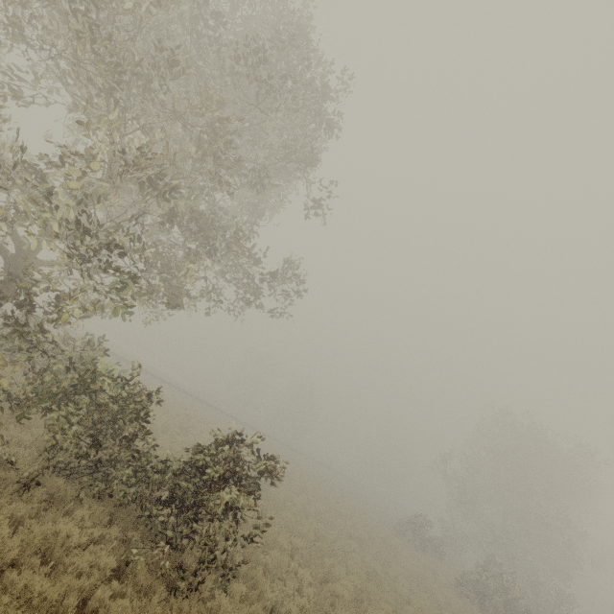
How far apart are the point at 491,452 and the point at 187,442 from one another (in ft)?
108

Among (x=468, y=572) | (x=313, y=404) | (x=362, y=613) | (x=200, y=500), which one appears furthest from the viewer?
(x=313, y=404)

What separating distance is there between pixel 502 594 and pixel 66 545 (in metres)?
26.5

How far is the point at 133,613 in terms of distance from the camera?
5871 millimetres

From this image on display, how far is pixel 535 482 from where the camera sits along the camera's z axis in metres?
30.4

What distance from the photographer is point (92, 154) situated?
5.66 metres

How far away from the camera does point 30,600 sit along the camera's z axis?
4898 millimetres

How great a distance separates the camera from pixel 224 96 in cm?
838

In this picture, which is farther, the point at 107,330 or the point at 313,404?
the point at 107,330

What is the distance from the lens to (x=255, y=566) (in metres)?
9.92

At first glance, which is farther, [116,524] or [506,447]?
[506,447]

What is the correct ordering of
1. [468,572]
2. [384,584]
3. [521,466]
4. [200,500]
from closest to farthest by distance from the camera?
[200,500]
[384,584]
[468,572]
[521,466]

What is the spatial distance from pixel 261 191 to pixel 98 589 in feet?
36.8

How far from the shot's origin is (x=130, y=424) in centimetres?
854

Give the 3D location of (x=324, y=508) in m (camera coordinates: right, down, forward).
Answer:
(1.29, 14.63, 22.23)

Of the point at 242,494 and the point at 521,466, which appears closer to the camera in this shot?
the point at 242,494

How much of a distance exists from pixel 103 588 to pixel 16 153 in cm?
837

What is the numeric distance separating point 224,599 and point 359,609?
630 cm

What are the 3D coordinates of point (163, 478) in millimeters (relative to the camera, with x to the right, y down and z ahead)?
(-4000, 4776, 8562)
